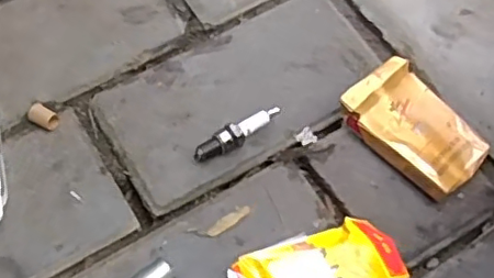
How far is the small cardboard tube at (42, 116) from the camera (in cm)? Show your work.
Edge pixels: (29, 108), (57, 125)
Physical size ≈ 2.7 cm
Size in pixels = √((57 − 29)² + (125 − 108)²) = 33 px
Focal length ≈ 640 px
Distance from the camera = focal length × physical size / size in pixels = 640 × 2.7 / 33 = 52.4 cm
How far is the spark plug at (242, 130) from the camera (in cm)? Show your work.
Edge pixels: (193, 155), (280, 112)
Physical size ≈ 7.7 cm
Size in pixels = √((280 − 193)² + (155 − 112)²) = 97 px
Distance from the camera = focal length × physical size / size in pixels = 640 × 7.7 / 97 = 50.8 cm
